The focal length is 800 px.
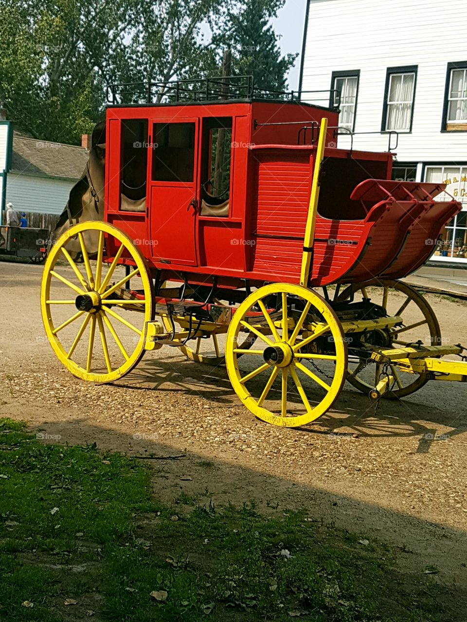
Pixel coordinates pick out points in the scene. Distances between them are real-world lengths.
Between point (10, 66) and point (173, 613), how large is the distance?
53.9 metres

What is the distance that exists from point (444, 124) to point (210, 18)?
3759cm

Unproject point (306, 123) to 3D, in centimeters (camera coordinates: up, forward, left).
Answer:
(180, 770, -70)

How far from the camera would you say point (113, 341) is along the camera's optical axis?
12.4m

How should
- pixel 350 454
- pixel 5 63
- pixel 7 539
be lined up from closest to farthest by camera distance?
pixel 7 539
pixel 350 454
pixel 5 63

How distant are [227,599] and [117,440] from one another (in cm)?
305

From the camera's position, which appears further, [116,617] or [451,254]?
[451,254]

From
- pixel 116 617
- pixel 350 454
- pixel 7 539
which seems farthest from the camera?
pixel 350 454

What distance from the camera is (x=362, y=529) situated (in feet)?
18.4

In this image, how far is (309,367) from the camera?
11398 millimetres

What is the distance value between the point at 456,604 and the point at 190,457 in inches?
114

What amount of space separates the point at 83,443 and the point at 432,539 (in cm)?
313

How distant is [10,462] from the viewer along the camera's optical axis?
20.7 ft

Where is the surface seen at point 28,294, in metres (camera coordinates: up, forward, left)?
(0.35, 17.38, 4.43)

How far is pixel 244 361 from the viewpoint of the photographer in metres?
11.5

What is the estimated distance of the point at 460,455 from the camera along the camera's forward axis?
7.47 metres

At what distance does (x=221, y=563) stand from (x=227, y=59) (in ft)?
77.9

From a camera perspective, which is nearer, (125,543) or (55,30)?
(125,543)

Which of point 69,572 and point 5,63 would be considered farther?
point 5,63

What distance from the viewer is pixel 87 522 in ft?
17.3

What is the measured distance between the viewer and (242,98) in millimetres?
8211

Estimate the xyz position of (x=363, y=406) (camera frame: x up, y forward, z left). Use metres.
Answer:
(-1.09, 9.21, -1.49)

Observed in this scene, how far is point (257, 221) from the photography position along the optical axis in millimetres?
8281
